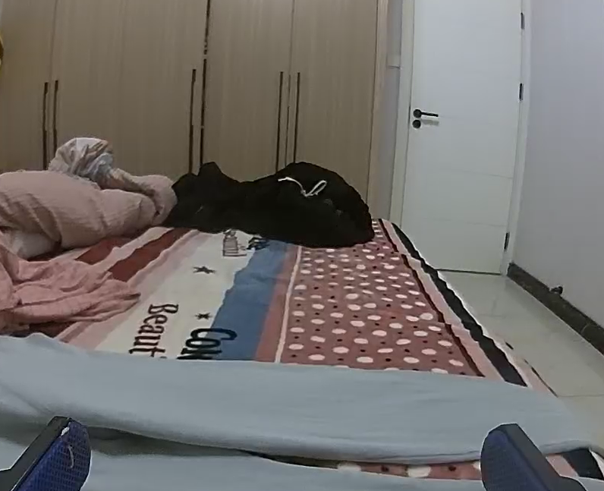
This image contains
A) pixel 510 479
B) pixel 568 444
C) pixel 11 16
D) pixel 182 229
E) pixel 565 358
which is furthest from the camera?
pixel 11 16

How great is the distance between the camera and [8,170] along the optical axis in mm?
2221

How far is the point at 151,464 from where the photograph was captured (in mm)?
346

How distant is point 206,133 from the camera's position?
7.229 ft

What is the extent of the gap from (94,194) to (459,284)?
2186 millimetres

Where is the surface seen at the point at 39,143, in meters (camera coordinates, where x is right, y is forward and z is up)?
(-1.391, 2.191, 0.580)

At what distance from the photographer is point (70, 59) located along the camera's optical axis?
2097 millimetres

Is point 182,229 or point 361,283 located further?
point 182,229

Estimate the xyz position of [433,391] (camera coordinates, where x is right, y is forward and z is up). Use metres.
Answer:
(0.144, 0.475, -0.156)

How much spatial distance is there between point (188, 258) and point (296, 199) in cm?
33.0

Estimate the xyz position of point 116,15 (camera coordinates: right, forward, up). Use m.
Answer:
(-0.923, 2.052, 1.196)

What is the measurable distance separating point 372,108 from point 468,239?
1.217m

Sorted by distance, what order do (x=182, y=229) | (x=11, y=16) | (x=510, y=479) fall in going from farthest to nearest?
(x=11, y=16), (x=182, y=229), (x=510, y=479)

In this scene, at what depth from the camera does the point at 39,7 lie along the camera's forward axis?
202.2 cm

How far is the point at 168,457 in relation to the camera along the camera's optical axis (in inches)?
13.97

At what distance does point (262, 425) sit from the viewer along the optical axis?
0.400 m

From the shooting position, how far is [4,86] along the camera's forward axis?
2.120 m

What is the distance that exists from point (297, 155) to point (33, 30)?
5.333 feet

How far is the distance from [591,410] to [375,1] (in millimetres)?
2016

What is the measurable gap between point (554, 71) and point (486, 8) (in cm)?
61.6

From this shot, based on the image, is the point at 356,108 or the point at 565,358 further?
the point at 356,108

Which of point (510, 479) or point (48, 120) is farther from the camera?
point (48, 120)

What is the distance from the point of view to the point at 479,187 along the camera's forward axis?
2.850 m
